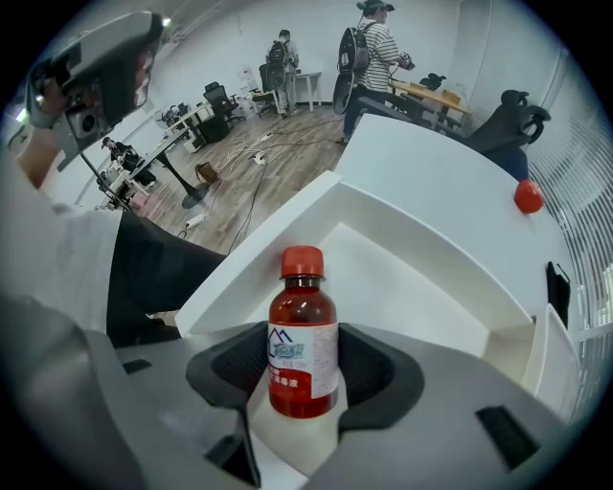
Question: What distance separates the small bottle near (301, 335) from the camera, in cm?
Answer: About 8.3 cm

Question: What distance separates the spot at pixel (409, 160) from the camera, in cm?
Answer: About 20.0 cm

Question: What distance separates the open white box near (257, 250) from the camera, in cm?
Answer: About 9.4 cm

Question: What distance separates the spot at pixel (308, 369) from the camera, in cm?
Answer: About 7.8 cm

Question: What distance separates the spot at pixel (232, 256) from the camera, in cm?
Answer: About 9.3 cm

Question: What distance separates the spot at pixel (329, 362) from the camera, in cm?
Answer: About 8.3 cm

